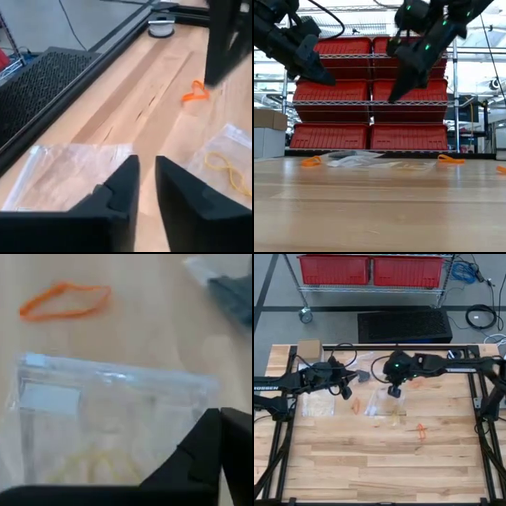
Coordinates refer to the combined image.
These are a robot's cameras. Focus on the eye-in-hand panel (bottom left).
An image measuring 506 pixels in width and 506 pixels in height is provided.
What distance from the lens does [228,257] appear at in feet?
0.896

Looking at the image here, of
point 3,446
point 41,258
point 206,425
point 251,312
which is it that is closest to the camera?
point 206,425

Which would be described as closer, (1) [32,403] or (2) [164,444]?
(2) [164,444]

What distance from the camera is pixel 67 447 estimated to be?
9.74 inches

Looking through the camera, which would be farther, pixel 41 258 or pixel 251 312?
pixel 41 258

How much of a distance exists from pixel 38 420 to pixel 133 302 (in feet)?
0.409

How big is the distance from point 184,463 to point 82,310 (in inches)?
9.20

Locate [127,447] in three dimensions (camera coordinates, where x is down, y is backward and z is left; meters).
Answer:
(0.051, -0.240, -0.002)

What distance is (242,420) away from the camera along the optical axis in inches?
3.37

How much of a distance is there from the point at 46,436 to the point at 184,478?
0.208 meters

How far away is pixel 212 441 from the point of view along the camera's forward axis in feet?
0.246

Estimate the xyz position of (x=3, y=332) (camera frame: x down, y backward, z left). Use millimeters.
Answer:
(-41, -284, 101)

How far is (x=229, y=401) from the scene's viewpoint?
236 millimetres

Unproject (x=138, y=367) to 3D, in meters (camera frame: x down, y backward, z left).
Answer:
(-0.010, -0.256, -0.011)

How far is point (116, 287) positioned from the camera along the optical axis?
0.280 m

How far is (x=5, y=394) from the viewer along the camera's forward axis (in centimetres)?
26.7

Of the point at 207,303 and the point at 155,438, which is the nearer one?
the point at 155,438

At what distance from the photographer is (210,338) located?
0.828ft

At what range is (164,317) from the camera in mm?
265

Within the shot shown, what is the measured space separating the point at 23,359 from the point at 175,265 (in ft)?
0.511

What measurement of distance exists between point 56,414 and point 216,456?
0.203 m

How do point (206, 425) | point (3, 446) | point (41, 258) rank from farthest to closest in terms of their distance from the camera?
1. point (41, 258)
2. point (3, 446)
3. point (206, 425)

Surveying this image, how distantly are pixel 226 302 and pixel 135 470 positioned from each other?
0.156 metres
